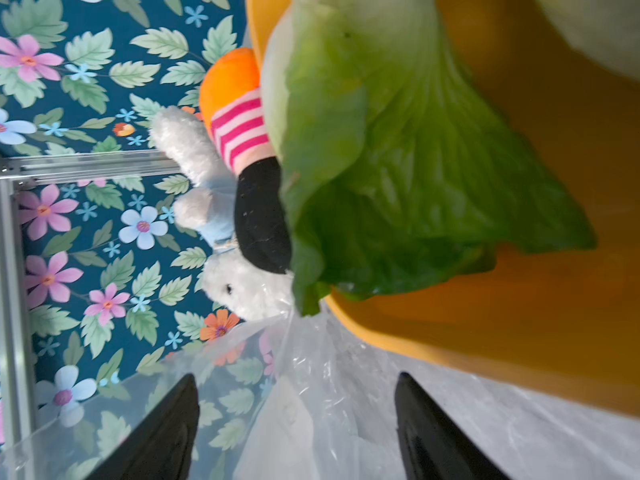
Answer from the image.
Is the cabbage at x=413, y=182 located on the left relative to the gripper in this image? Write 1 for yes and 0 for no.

0

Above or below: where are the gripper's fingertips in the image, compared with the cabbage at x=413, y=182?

below

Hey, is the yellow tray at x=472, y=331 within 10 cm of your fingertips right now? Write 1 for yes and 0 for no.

1

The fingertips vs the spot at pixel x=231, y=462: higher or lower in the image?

higher

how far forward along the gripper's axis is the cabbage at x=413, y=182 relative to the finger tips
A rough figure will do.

2 cm

